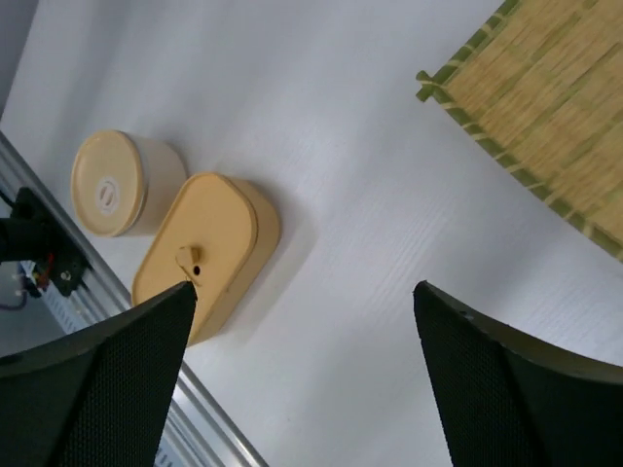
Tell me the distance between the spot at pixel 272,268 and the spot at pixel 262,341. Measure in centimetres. 7.7 cm or so.
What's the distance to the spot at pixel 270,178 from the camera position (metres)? Somewhere near 0.384 m.
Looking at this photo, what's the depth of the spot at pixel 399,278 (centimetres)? 32.3 cm or so.
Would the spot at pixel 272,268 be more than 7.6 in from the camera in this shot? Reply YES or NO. YES
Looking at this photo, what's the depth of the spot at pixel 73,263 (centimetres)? 53.3 cm or so.
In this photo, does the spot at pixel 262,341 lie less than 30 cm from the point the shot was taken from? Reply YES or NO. NO
